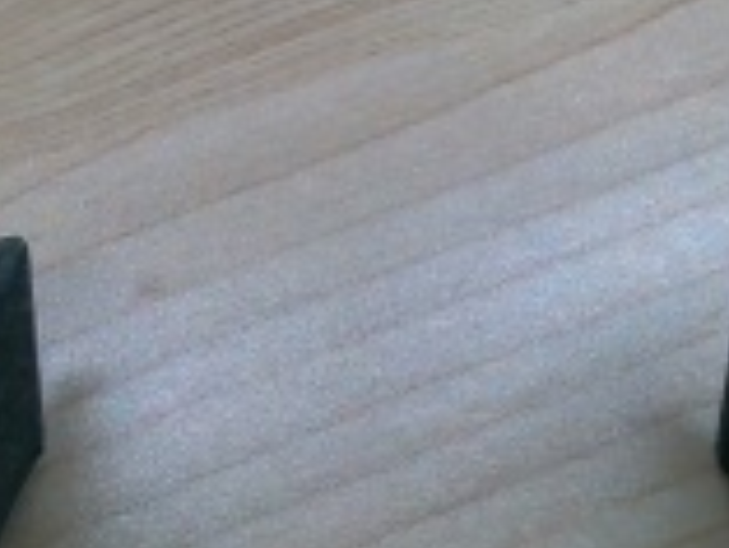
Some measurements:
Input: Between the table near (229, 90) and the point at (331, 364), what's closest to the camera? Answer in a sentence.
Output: Depth-wise, of the table near (229, 90) and the point at (331, 364), the nearer is the point at (331, 364).
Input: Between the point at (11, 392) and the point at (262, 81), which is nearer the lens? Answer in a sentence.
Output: Of the point at (262, 81) and the point at (11, 392), the lower depth value goes to the point at (11, 392).
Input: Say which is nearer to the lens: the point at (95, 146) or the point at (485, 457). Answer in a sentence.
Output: The point at (95, 146) and the point at (485, 457) differ in depth, and the closer of them is the point at (485, 457).
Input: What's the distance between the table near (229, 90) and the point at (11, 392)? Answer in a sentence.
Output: The point at (11, 392) lies at a distance from the table near (229, 90) of about 5.4 cm.
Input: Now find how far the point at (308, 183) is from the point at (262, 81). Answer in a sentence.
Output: The Euclidean distance from the point at (262, 81) to the point at (308, 183) measures 1.8 cm.
